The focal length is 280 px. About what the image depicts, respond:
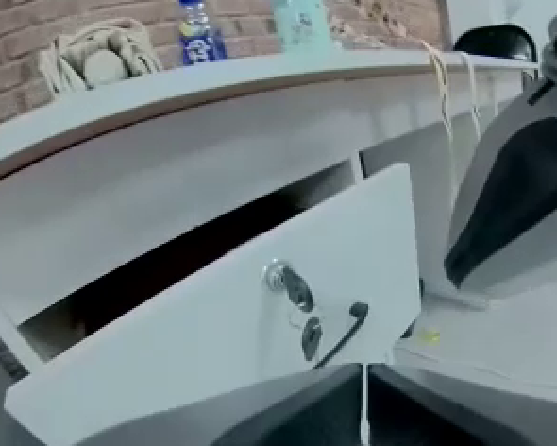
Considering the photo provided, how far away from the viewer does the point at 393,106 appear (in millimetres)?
310

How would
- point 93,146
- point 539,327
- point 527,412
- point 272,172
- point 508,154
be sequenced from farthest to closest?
1. point 539,327
2. point 272,172
3. point 93,146
4. point 508,154
5. point 527,412

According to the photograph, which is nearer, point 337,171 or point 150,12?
point 337,171

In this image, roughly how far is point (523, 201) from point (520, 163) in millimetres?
23

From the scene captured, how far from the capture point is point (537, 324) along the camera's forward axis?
1.912 ft

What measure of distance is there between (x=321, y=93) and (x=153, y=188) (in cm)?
16.1

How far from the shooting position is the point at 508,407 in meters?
0.05

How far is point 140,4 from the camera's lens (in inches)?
22.59

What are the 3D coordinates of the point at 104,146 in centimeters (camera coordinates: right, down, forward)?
(-10.3, -4.4, 16.2)

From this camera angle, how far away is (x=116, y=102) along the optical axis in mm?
121

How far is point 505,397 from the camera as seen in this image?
0.06 meters

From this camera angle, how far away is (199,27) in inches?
15.91

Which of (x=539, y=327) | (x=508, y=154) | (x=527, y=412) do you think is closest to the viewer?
(x=527, y=412)

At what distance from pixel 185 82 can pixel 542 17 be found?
2625 mm

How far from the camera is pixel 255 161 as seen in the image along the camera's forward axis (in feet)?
0.72

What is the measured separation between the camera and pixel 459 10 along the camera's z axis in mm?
1072

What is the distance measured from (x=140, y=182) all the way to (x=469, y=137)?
0.75 m

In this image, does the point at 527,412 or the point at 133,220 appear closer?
the point at 527,412

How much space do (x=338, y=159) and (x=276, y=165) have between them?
0.07m

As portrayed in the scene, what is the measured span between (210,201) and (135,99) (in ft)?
0.30

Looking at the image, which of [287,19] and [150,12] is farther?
[150,12]

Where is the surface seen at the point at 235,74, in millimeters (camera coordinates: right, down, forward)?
(-25, -76, 142)

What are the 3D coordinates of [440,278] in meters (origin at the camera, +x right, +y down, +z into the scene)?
(0.539, 0.192, 0.846)
